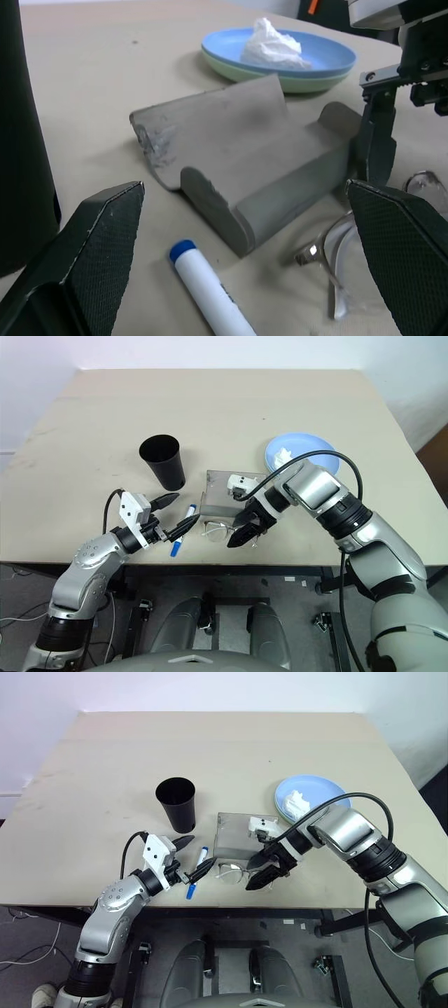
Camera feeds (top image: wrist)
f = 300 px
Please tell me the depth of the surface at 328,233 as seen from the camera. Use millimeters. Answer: ~170 millimeters
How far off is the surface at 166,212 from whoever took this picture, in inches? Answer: ~6.9 inches
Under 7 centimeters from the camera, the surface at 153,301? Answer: no
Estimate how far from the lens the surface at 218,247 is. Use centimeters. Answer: ~15.9 centimeters
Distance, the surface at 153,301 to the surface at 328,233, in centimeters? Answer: ~10.2 centimeters
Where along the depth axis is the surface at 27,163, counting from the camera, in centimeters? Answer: ~11.5 centimeters
